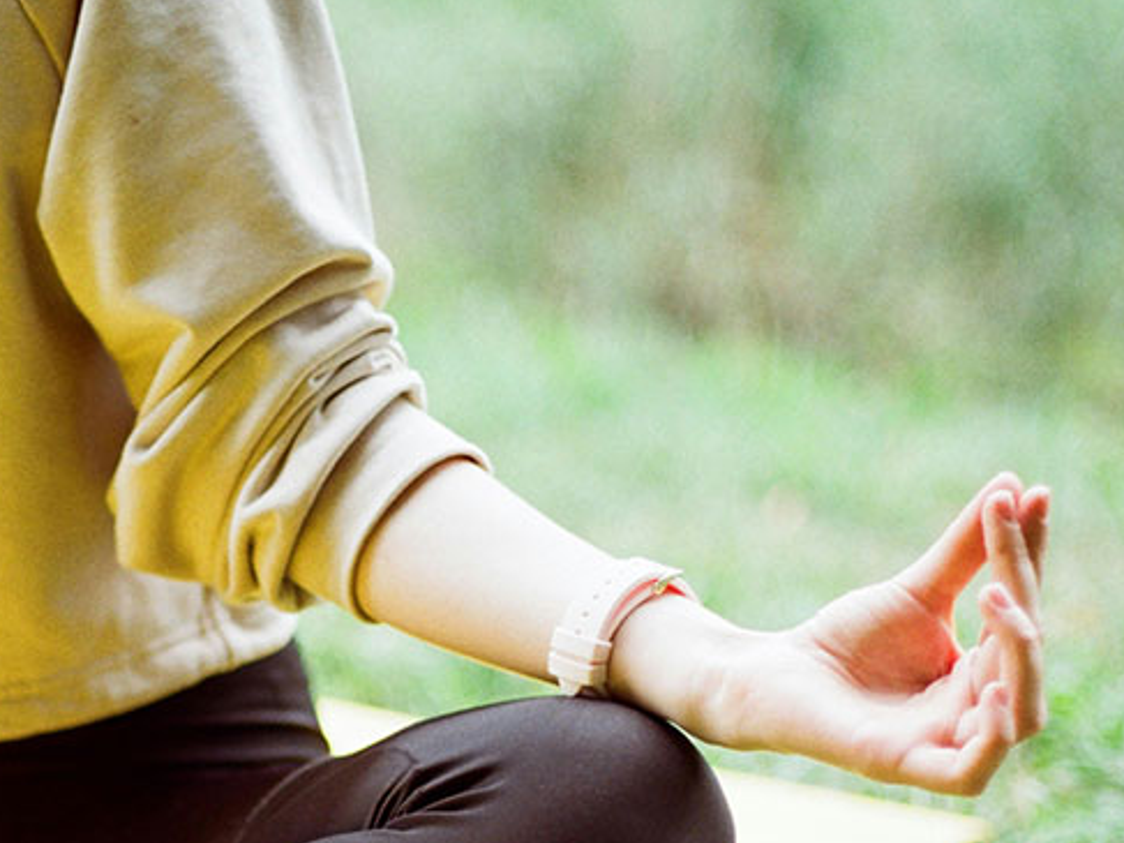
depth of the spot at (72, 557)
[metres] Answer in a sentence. The spot at (72, 557) is at a depth of 1.52 meters.
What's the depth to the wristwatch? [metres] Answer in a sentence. The z-distance from the camera to the wristwatch is 1.42 meters.
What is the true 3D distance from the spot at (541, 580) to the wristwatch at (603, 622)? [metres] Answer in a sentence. Measured point to point, the spot at (541, 580) and the wristwatch at (603, 622) are 0.03 meters apart.
